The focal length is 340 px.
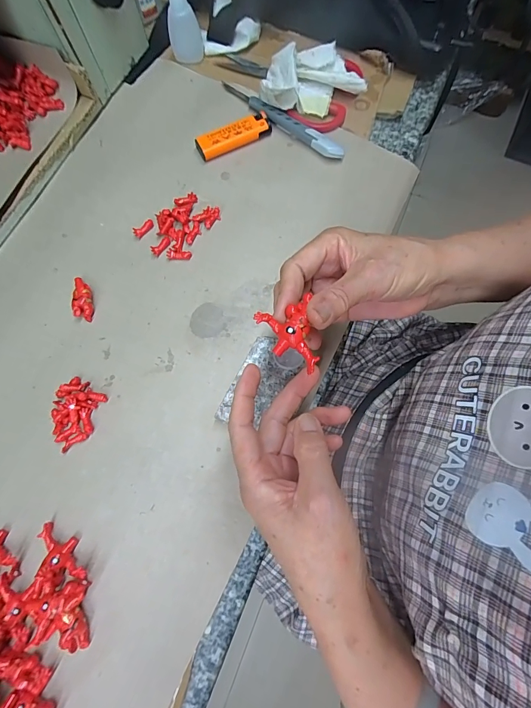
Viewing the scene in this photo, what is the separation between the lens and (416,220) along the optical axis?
1290mm

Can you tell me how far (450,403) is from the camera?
223 mm

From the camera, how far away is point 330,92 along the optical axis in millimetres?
374

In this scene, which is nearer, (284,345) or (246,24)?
(284,345)

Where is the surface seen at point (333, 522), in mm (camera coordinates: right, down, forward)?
(37, 91, 186)

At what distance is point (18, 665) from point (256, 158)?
1.579 ft

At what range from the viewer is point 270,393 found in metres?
0.291

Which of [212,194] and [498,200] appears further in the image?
[498,200]

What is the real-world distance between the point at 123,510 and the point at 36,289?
22.7cm

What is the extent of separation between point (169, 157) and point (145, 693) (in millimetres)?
482

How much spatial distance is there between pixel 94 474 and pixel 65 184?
30.0 centimetres

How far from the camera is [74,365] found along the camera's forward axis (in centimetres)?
31.6

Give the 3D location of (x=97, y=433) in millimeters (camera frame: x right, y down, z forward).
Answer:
(-146, 69, 298)

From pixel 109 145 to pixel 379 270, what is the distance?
0.342 m

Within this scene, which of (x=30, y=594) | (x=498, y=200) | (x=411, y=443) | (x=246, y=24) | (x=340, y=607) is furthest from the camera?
(x=498, y=200)

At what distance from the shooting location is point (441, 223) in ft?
4.215

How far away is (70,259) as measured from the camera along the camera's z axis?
1.128 feet

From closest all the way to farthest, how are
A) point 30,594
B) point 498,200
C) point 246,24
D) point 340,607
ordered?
1. point 340,607
2. point 30,594
3. point 246,24
4. point 498,200

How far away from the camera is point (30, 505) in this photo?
0.949 feet

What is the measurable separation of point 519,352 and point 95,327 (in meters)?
0.334

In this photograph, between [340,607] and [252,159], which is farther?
[252,159]

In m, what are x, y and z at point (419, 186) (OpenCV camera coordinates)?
(0.565, -0.615, 1.262)

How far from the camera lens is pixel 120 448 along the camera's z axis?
0.296 meters
